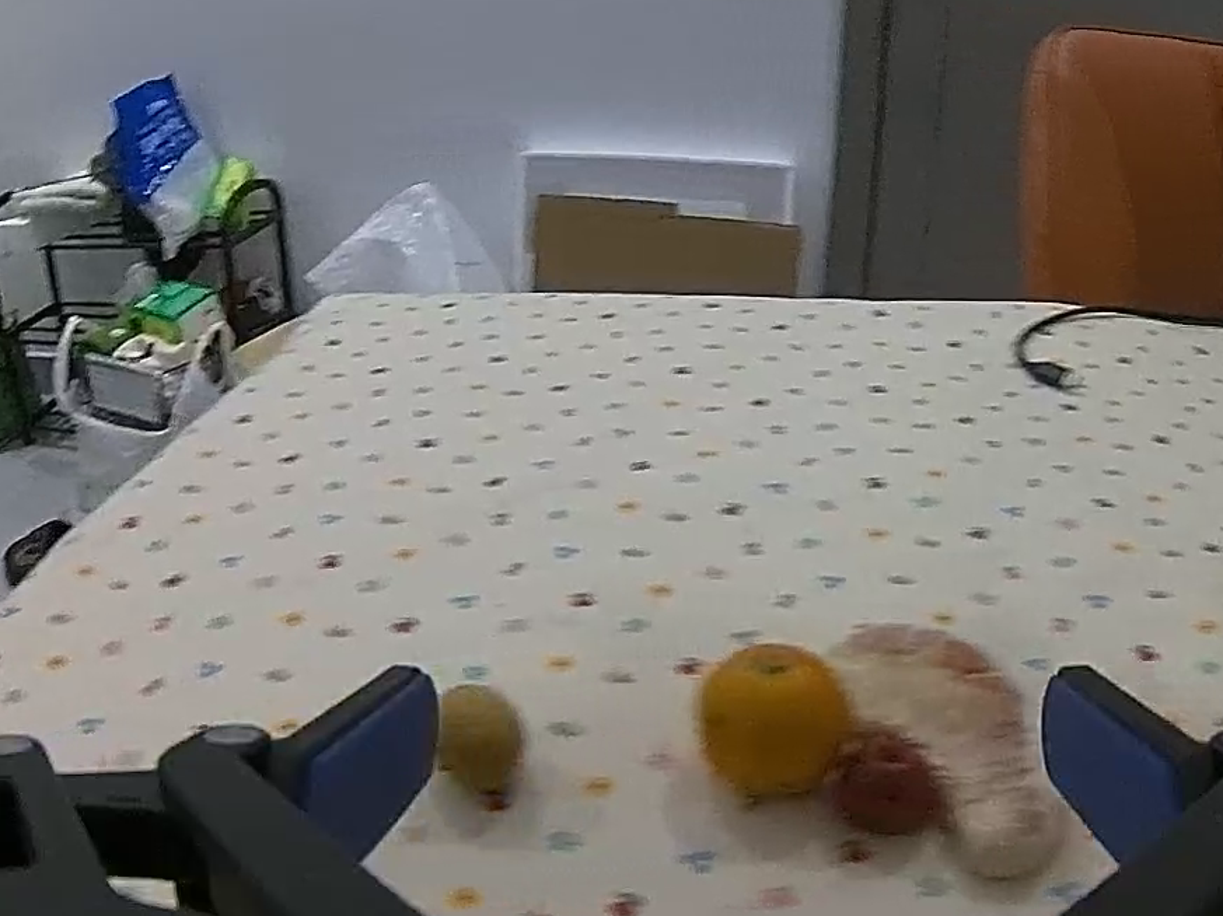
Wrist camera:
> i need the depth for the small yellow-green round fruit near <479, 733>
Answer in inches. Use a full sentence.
Along the camera's viewing axis, the small yellow-green round fruit near <479, 733> is 9.4 in out.
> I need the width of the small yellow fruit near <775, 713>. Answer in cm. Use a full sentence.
From the image, the width of the small yellow fruit near <775, 713> is estimated at 3.7 cm.
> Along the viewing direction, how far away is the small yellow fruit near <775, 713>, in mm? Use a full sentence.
Measured from the camera, the small yellow fruit near <775, 713> is 242 mm away.
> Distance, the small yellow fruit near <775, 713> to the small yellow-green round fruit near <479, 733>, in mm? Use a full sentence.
The segment joining the small yellow fruit near <775, 713> and the small yellow-green round fruit near <479, 733> has a length of 72 mm.
